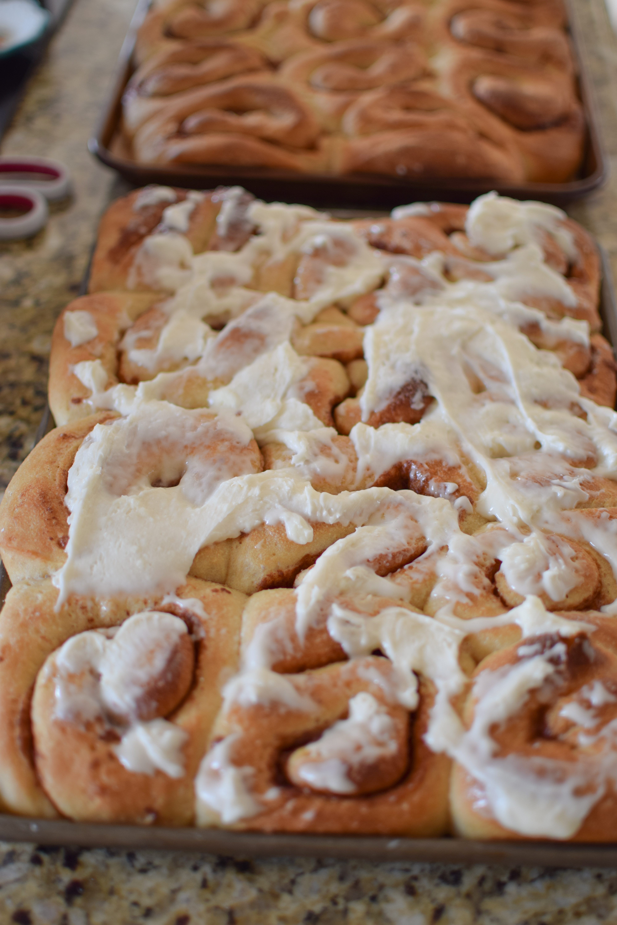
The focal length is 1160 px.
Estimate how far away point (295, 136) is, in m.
0.713
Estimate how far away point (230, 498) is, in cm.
49.3
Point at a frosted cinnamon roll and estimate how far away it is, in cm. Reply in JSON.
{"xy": [330, 758], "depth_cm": 43.2}
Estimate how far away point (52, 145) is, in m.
0.791
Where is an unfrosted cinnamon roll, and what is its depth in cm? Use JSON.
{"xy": [220, 121], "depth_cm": 71.3}
